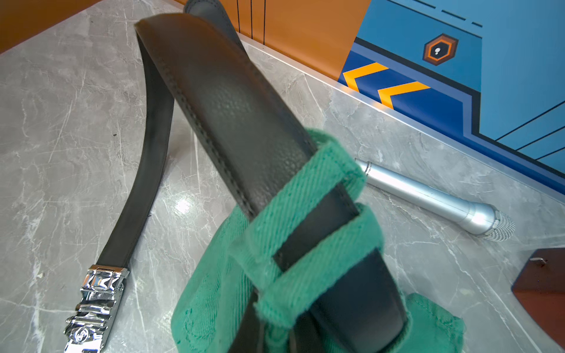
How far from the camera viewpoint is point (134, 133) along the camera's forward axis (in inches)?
13.39

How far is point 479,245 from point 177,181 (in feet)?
1.592

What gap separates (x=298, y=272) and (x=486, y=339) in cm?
37.3

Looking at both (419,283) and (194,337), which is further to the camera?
(419,283)

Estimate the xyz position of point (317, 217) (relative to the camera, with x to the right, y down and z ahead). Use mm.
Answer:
(14, 15, 69)

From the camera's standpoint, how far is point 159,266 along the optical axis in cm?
26.2

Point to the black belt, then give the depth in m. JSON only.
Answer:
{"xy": [238, 115], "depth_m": 0.072}

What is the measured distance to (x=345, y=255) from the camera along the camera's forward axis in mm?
68

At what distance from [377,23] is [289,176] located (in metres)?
0.408

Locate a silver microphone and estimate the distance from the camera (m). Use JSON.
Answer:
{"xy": [436, 198], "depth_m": 0.299}

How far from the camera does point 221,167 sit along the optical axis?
2.75 inches

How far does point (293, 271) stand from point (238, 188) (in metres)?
0.032

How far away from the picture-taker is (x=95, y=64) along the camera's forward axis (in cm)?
39.6

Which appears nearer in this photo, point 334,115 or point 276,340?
point 276,340

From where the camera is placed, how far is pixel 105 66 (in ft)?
1.302

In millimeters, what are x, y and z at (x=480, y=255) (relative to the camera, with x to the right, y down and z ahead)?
(313, 119, 304)

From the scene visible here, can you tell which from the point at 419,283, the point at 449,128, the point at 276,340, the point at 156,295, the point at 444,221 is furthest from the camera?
the point at 449,128

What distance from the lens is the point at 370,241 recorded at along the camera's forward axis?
0.234 feet

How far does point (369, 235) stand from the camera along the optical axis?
7.1 cm
